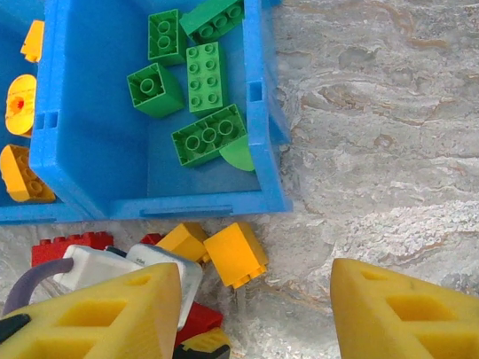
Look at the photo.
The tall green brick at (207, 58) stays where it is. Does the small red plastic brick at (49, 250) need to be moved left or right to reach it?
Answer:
right
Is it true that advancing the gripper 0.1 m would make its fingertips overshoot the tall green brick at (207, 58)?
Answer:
no
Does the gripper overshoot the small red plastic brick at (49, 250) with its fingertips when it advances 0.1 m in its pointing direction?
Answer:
no
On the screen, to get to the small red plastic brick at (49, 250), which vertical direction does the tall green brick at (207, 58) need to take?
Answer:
down
